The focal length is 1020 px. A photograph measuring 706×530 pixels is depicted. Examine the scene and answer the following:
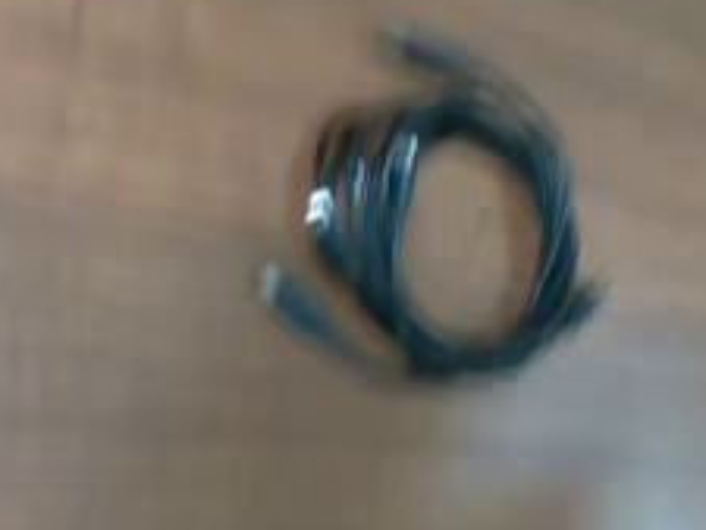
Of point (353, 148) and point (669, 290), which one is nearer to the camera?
point (353, 148)

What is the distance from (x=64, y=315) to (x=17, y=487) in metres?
0.055

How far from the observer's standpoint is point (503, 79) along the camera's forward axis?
0.460m

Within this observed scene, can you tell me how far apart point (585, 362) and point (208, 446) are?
17.7cm

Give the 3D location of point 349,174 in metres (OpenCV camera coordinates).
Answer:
(0.000, -0.036, 0.406)

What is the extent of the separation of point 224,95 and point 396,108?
0.076m

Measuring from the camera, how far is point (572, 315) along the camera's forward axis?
44.9 centimetres

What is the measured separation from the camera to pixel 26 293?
1.113 ft

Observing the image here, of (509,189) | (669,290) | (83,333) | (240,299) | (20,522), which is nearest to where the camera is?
(20,522)

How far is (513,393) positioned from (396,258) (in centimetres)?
7.7

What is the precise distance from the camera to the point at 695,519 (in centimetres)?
46.1

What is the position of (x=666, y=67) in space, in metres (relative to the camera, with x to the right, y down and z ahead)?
(0.166, -0.104, 0.519)

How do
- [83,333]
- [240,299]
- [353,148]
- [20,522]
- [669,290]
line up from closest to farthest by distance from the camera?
1. [20,522]
2. [83,333]
3. [240,299]
4. [353,148]
5. [669,290]

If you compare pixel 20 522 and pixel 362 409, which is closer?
pixel 20 522

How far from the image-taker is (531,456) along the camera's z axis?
1.387 ft

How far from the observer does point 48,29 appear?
0.361 meters

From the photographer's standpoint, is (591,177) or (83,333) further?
(591,177)

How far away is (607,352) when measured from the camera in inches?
17.91

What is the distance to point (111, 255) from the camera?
0.355m

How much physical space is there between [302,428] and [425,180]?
0.117 metres

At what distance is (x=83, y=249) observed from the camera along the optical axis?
351 millimetres

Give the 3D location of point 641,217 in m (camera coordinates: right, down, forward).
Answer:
(0.141, -0.023, 0.486)

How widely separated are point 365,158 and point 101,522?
0.167 metres
